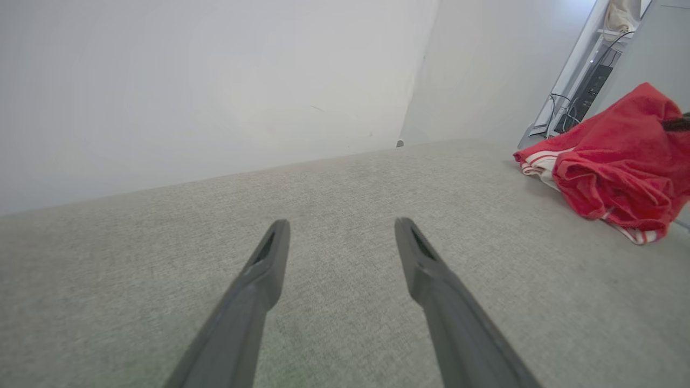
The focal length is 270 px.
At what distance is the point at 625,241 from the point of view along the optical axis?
22.8 centimetres

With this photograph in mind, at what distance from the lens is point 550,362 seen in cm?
12.7
